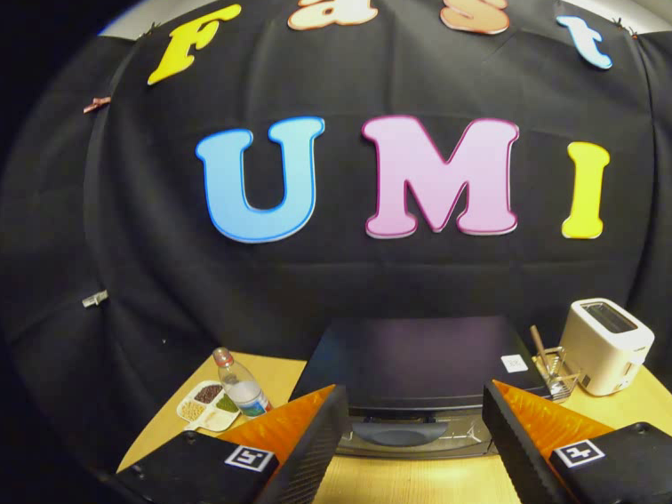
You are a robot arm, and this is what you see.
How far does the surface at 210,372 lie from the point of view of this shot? 713 mm
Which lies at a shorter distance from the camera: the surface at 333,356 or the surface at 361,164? the surface at 333,356
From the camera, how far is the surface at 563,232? 560 mm
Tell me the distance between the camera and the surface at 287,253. 695 mm
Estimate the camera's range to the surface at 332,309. 714 mm
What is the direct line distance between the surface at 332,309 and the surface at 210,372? 448 mm
